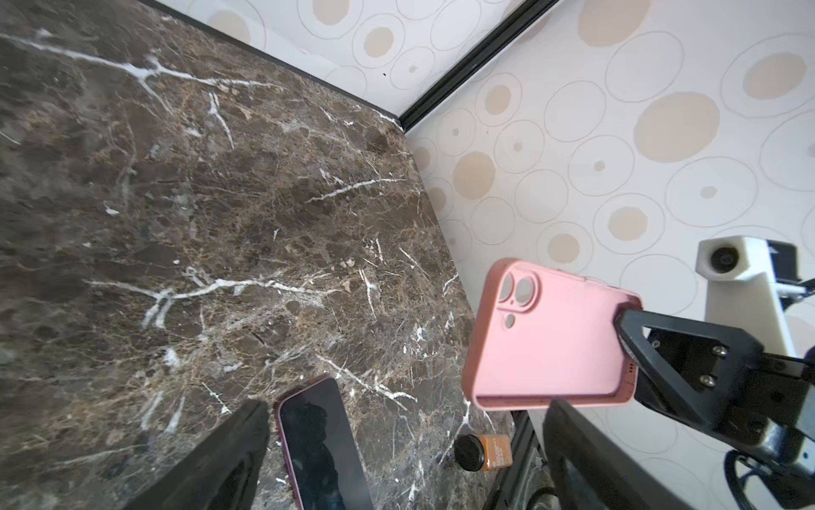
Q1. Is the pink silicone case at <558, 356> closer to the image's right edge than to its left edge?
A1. yes

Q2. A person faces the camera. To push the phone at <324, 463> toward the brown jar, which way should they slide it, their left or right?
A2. left

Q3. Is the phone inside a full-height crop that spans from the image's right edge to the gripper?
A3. no

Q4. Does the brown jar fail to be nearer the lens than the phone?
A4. yes

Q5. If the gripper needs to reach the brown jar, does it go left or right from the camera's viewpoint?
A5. right

